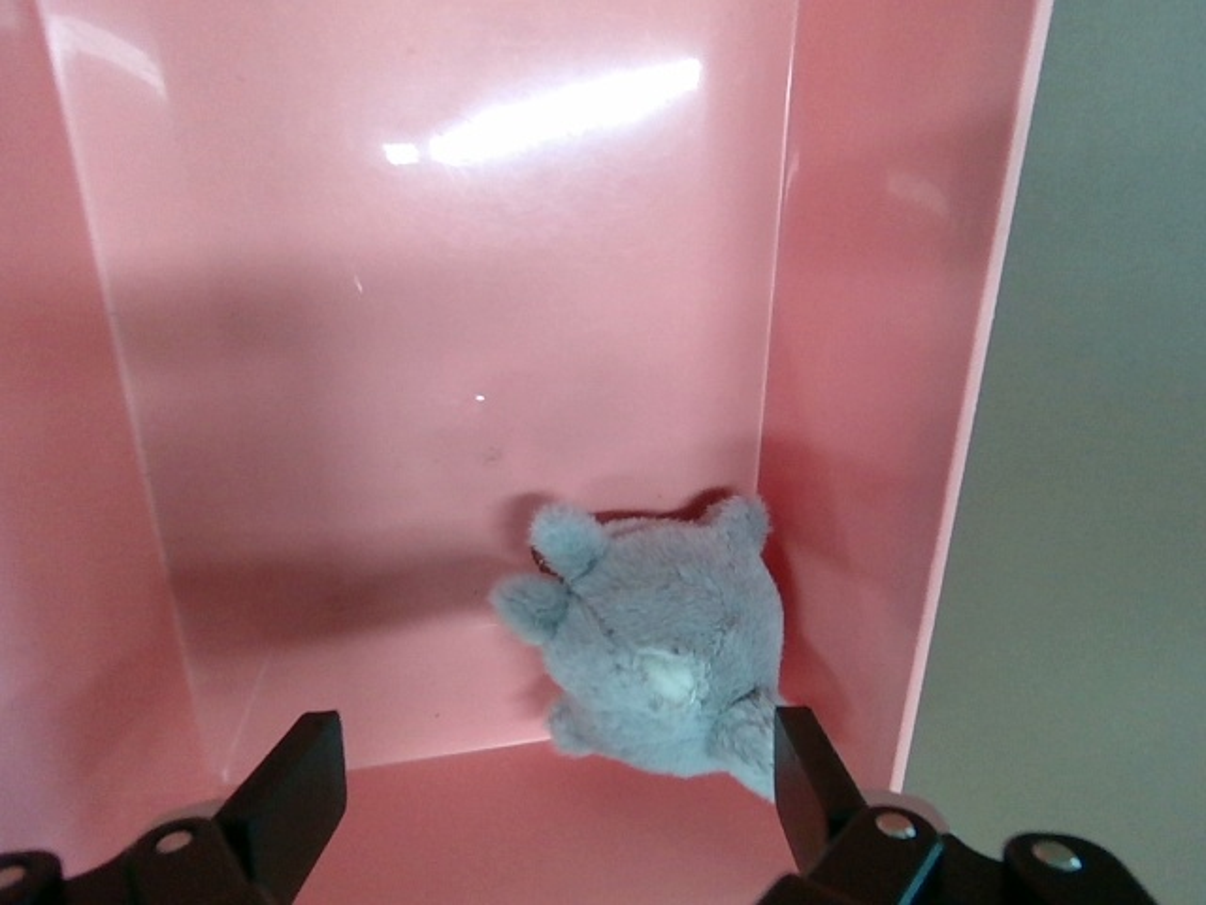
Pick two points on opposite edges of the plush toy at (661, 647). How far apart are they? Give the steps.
Real span ≈ 8.2 cm
Opposite edges: (539, 647), (781, 647)
Apparent span = 781 - 539 = 242 px
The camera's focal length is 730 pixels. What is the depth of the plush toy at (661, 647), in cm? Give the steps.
Distance = focal length × real span / apparent span = 730 × 8.2 / 242 = 24.7 cm
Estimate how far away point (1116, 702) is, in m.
0.391
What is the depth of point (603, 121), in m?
0.231
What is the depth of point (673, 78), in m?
0.231
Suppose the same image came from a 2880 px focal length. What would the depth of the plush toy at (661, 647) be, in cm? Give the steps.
Distance = focal length × real span / apparent span = 2880 × 8.2 / 242 = 97.6 cm
